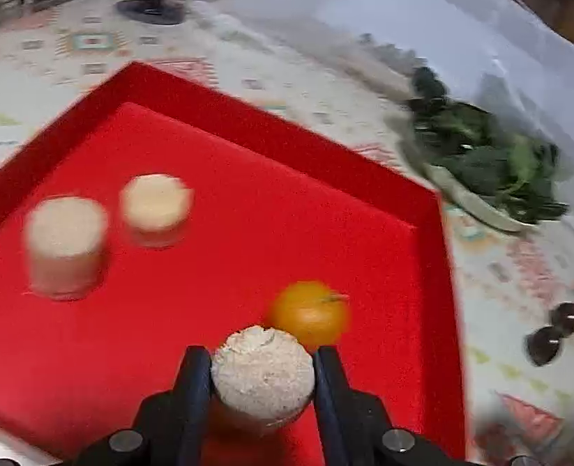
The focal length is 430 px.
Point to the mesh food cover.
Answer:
[474,5]

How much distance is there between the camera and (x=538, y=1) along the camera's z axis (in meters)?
1.20

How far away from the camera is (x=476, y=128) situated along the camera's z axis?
0.37 metres

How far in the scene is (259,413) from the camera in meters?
0.10

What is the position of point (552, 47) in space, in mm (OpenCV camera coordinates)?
(376, -262, 479)

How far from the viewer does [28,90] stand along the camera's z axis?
0.26 m

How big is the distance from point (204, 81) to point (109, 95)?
119mm

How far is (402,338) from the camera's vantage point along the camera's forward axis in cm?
22.9

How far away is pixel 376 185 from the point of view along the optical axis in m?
0.29

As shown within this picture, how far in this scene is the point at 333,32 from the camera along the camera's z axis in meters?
0.47

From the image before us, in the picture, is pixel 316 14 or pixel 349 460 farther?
pixel 316 14

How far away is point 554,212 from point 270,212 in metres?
0.30

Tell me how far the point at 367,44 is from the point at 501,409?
44.9cm

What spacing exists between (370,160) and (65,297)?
20.5 centimetres

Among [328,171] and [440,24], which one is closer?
[328,171]

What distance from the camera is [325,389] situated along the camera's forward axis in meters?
0.10

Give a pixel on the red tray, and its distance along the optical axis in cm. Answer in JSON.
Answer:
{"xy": [438, 265], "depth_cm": 24.9}

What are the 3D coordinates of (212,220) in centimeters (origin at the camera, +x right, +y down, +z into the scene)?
(-4.1, -0.7, 23.3)

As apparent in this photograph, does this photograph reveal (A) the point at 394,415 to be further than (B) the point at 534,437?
No
